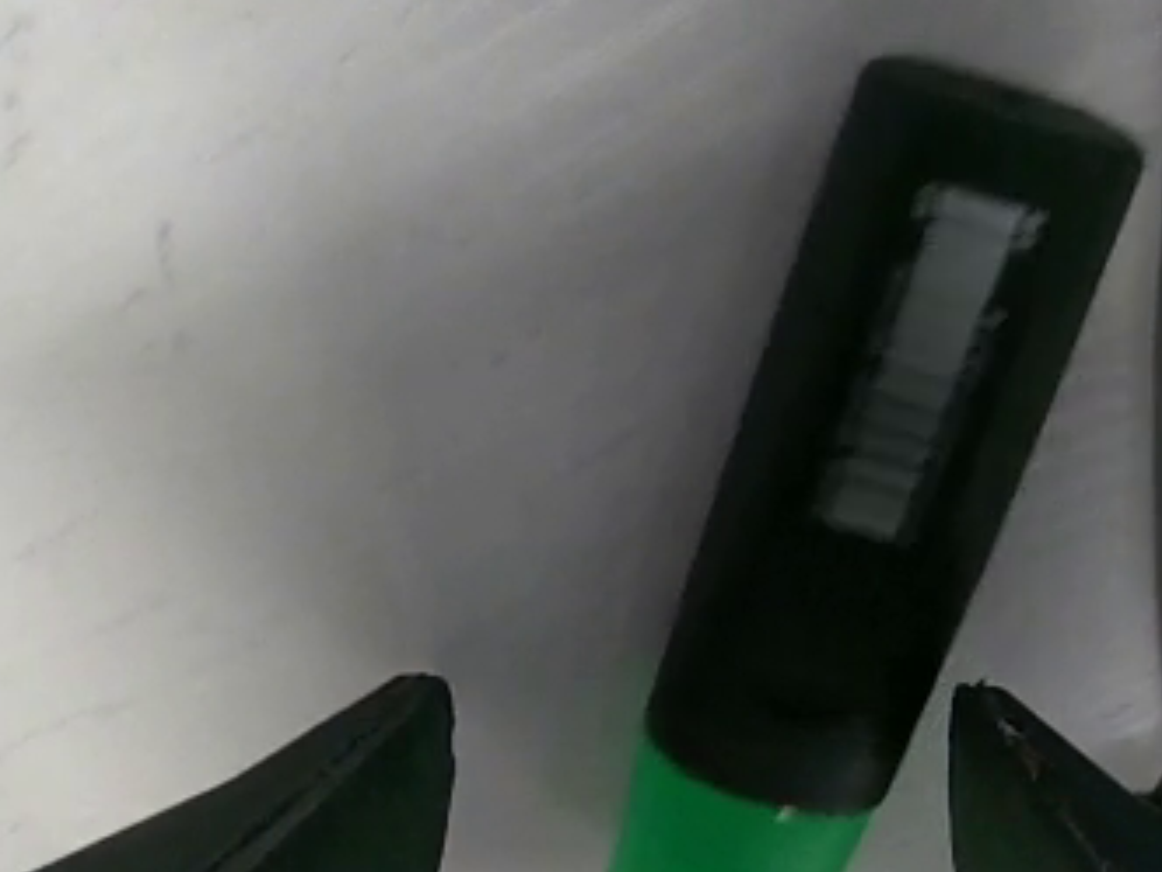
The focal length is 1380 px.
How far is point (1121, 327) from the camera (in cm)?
12.7
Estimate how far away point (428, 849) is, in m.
0.141
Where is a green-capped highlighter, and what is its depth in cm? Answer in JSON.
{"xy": [974, 194], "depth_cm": 11.1}
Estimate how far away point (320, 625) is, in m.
0.147
